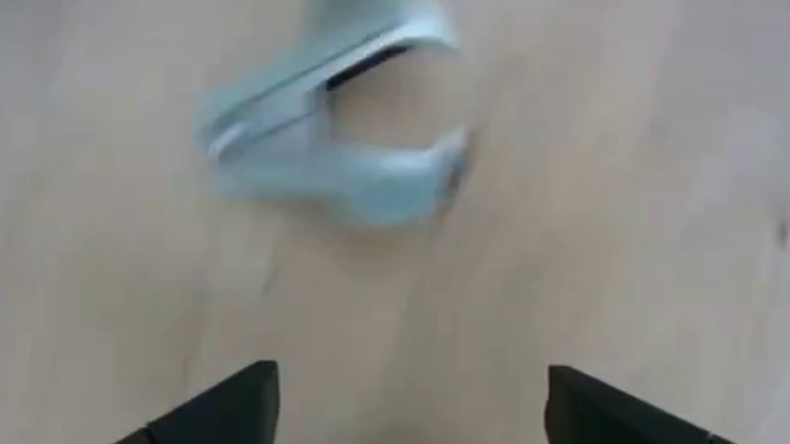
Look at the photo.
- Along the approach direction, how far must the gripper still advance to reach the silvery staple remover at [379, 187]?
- About 36 millimetres.
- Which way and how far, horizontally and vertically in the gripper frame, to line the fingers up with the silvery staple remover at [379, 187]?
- Left 5 millimetres / up 34 millimetres.
